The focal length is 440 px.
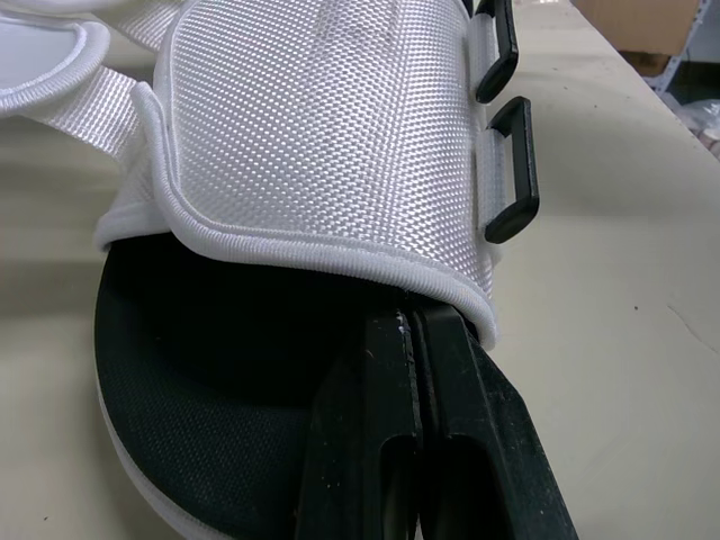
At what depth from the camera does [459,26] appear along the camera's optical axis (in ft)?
0.389

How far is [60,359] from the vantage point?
0.100 meters

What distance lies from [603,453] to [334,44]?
110 mm

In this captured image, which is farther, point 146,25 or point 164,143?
point 146,25

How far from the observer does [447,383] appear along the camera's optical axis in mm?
61

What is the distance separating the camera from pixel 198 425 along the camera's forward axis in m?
0.087

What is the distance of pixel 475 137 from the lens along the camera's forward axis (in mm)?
107

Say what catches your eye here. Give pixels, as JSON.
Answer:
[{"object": "sole", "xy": [215, 371]}]

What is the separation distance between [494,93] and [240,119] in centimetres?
6.3

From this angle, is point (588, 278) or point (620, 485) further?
point (588, 278)

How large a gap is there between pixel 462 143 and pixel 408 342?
55 millimetres

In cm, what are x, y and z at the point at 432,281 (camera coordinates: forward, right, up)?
(8.0, 1.3, -0.2)

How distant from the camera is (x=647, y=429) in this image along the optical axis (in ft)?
0.341

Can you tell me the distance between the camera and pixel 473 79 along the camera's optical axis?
0.113 meters

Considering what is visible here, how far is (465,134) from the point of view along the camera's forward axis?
10.4 cm

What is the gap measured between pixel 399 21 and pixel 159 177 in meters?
0.066

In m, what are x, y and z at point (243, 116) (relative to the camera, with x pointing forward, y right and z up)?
(0.091, -0.024, 0.032)
